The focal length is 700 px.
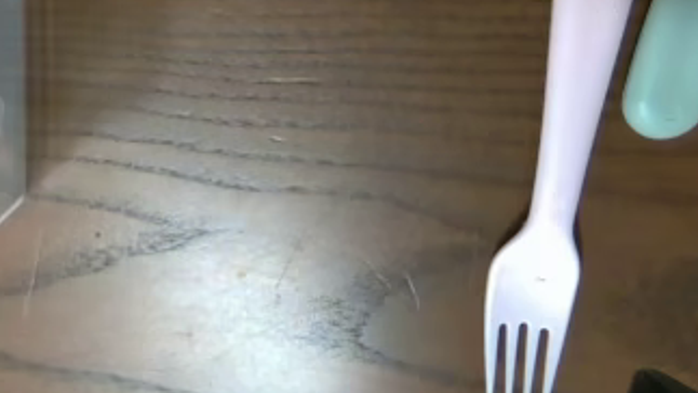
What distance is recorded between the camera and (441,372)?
0.753 ft

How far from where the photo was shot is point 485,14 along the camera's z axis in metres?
0.190

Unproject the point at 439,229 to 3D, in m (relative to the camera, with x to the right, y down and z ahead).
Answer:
(0.026, 0.010, 0.213)

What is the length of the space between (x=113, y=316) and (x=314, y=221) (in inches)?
3.02

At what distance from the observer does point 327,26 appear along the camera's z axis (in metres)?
0.193

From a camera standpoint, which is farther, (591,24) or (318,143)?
(318,143)

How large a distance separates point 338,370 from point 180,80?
4.15 inches

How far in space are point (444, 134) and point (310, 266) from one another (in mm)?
58

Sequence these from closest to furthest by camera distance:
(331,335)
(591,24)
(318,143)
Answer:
(591,24) → (318,143) → (331,335)

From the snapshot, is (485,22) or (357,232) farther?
(357,232)

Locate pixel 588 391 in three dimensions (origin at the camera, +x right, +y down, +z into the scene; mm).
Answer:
(74, 60, 229)

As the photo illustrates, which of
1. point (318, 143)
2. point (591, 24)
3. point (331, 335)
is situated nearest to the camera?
point (591, 24)

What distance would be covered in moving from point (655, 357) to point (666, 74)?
3.50 inches

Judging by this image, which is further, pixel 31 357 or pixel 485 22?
pixel 31 357

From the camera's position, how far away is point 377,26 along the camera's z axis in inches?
7.58

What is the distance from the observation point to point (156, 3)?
192 millimetres

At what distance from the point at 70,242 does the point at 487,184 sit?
13.1cm

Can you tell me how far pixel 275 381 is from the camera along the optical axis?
23.4 centimetres

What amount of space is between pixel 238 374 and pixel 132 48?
0.367ft

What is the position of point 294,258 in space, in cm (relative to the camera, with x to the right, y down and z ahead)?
(-1.7, 1.9, 21.8)

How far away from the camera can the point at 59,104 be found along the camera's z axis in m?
0.204

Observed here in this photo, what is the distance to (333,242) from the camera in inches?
8.49

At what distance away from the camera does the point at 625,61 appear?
193mm
